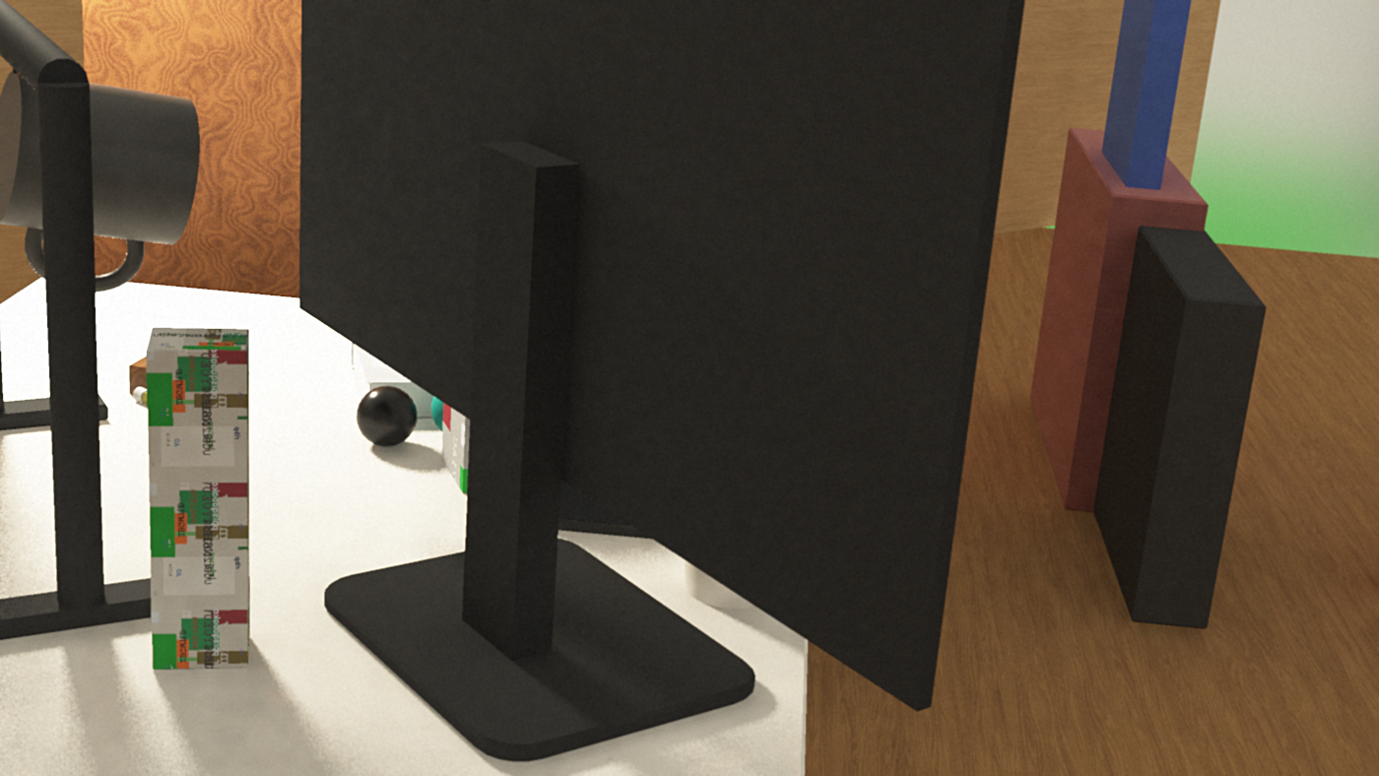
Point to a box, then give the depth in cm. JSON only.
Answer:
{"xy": [199, 496], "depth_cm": 94.8}

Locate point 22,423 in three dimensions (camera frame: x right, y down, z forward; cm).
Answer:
(-46.1, 2.5, 128.0)

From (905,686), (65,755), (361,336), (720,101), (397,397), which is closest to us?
(905,686)

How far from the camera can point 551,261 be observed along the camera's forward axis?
92.9 cm

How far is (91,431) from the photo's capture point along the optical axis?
0.983 metres

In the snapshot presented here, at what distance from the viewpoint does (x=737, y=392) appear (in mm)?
841

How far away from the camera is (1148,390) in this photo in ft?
10.233

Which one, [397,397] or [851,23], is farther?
[397,397]

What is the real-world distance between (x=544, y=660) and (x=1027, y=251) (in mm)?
4589

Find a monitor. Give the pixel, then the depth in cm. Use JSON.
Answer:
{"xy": [661, 325], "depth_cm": 88.3}

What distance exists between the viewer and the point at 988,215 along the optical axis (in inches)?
27.61

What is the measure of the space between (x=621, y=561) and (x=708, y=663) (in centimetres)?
15.6

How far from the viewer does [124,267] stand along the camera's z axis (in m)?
1.108

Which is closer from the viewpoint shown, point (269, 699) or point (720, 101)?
point (720, 101)

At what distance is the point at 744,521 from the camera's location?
33.45 inches

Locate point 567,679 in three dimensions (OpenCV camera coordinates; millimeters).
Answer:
(-64, 154, 979)

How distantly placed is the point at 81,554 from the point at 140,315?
0.575 metres

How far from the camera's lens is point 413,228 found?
1.079 metres

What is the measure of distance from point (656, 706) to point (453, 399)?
225mm
